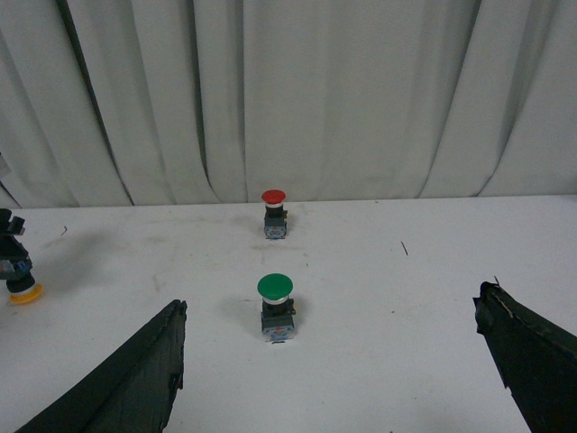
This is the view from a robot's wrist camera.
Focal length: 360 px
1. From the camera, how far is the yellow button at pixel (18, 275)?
0.452 m.
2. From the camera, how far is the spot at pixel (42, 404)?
0.357 m.
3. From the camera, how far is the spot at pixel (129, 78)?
0.560 m.
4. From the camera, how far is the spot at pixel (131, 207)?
0.708 m.
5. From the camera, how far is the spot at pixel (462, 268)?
0.519 m.
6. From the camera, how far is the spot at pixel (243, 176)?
0.666 m.
